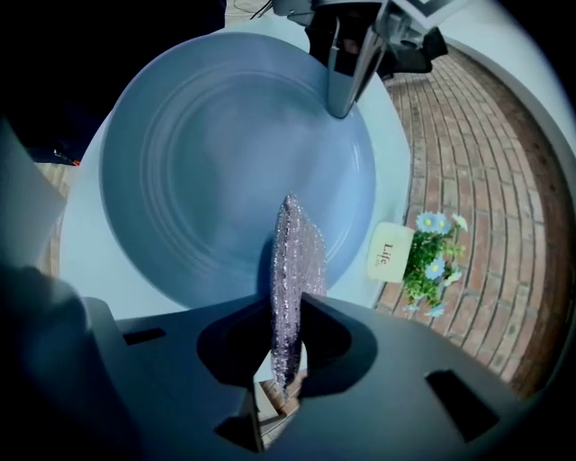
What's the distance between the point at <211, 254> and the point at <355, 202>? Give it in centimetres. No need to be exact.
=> Best guess: 17 cm.
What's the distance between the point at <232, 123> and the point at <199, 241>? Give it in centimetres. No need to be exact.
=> Best guess: 10 cm.
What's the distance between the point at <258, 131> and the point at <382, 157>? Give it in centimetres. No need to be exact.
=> Best guess: 28 cm.
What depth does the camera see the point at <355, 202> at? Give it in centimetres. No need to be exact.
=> Roughly 17 cm.
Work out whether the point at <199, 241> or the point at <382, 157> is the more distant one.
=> The more distant is the point at <382, 157>.
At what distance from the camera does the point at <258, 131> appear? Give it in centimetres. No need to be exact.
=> About 10 cm from the camera.
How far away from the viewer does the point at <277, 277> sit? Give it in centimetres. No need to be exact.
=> That's 9 cm.
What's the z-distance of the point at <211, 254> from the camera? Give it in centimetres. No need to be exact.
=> Looks like 9 cm.
